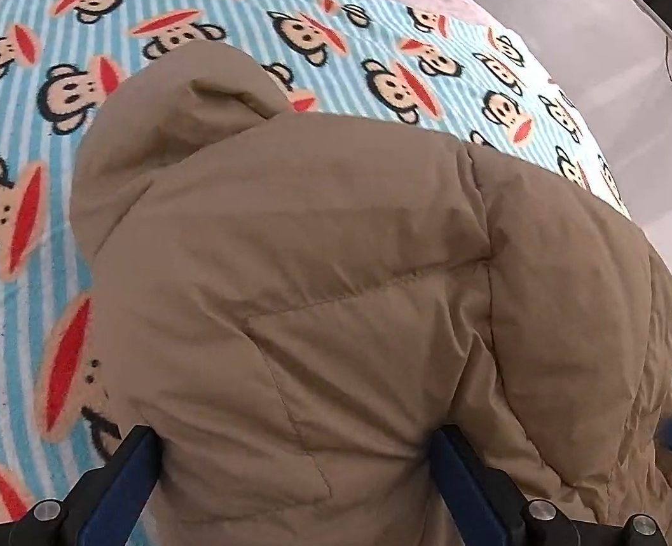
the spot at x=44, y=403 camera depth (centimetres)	14.3
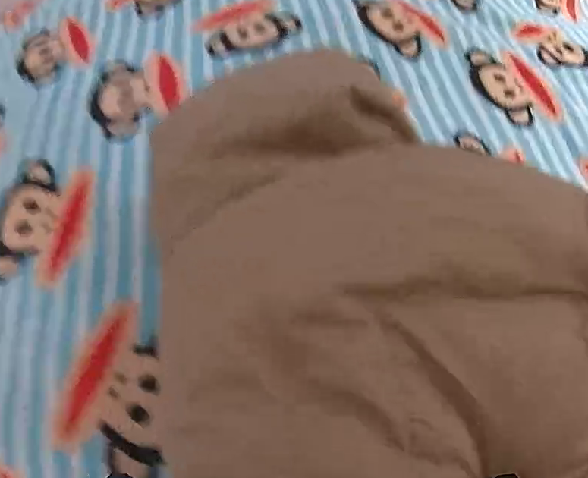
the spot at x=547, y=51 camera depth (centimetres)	36.6
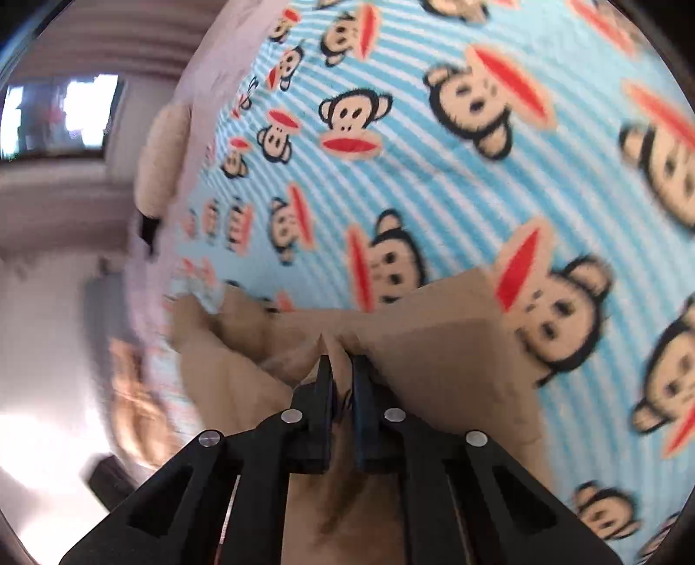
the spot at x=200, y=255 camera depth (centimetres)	41.8
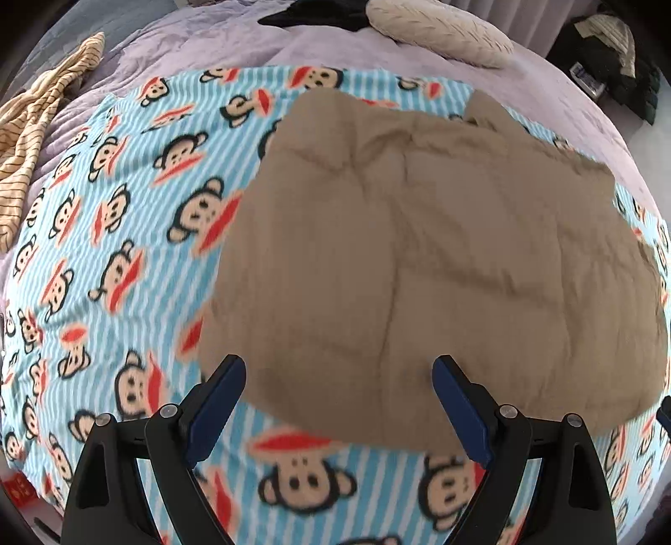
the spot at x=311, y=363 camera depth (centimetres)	13.5
